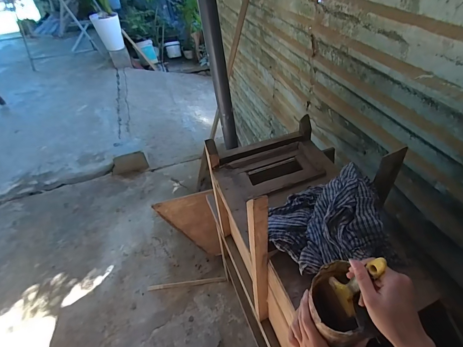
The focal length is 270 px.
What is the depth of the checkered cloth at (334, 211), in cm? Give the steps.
Endpoints: (269, 241), (377, 204)
Real span: about 25.6 cm
Apparent span = sqrt((377 - 269)^2 + (241 - 204)^2) = 114 px
Distance = focal length * real span / apparent span = 270 * 25.6 / 114 = 60.6 cm
